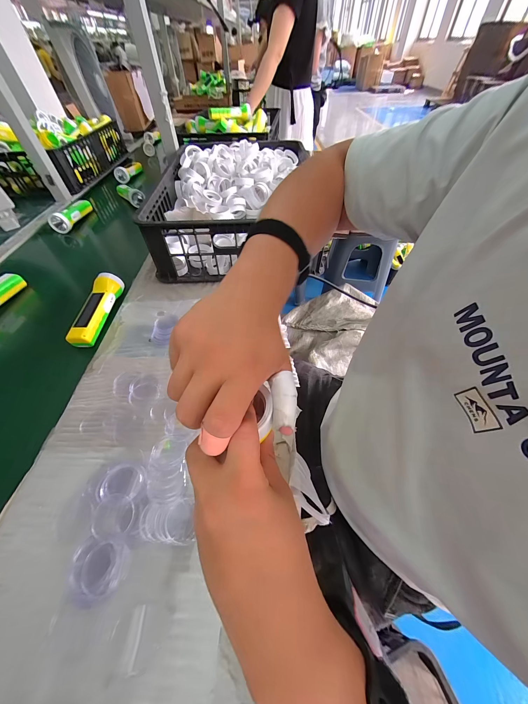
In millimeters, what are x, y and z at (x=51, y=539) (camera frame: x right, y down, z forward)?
(-234, 207, 263)

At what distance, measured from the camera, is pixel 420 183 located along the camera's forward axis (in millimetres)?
216

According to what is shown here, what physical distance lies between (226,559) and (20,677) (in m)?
0.26

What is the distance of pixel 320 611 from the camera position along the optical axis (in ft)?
0.45

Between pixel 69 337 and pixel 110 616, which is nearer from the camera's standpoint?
pixel 110 616

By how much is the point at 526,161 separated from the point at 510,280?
0.09 meters

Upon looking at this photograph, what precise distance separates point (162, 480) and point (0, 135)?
1.26 m

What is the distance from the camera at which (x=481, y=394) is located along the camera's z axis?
169mm

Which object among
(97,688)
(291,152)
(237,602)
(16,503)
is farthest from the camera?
(291,152)

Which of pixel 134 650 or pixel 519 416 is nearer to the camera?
pixel 519 416

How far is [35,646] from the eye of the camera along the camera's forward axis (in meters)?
0.22

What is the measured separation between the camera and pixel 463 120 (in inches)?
7.71

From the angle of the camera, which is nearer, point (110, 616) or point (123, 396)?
point (110, 616)

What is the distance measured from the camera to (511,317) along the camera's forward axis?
0.16 metres

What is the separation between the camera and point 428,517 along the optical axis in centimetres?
19.9

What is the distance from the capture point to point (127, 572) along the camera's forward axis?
9.72 inches

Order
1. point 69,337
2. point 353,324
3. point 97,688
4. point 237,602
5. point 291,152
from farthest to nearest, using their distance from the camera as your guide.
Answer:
point 353,324 > point 291,152 > point 69,337 > point 97,688 > point 237,602

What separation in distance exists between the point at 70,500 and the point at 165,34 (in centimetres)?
278.5

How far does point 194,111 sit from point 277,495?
2524 millimetres

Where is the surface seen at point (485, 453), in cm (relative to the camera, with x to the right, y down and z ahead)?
(15.6, 7.1, 16.8)

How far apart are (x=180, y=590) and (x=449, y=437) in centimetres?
29.4

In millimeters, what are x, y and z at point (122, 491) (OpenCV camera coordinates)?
(-167, 165, 282)

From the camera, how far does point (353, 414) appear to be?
0.30 metres
